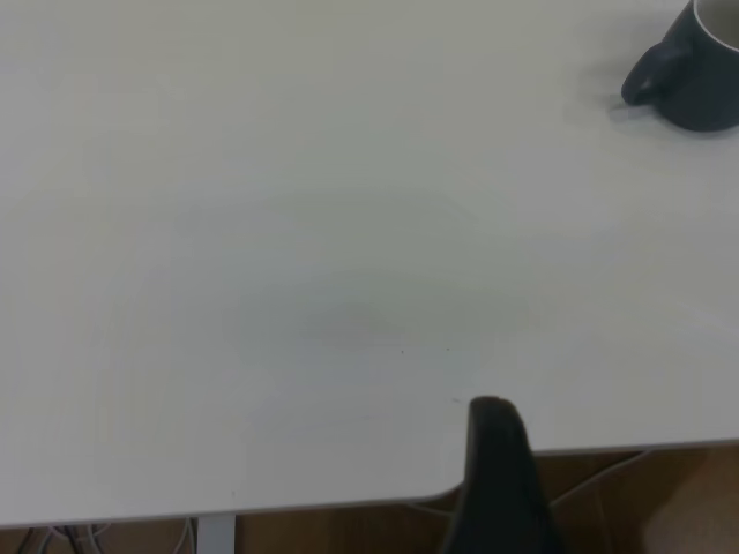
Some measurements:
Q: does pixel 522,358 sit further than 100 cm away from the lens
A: no
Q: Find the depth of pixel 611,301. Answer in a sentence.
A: The estimated depth of pixel 611,301 from the camera is 50.5 cm.
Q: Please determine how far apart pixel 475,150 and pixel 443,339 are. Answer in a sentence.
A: Pixel 475,150 and pixel 443,339 sit about 16.3 cm from each other.
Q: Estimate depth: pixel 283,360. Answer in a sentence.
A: The estimated depth of pixel 283,360 from the camera is 48.6 cm.
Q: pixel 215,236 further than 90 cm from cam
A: no
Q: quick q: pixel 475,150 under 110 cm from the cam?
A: yes
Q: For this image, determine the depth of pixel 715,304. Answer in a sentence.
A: The photo places pixel 715,304 at a depth of 50.5 cm.
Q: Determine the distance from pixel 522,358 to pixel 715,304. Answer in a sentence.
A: Going straight from pixel 522,358 to pixel 715,304 covers 14.5 cm.
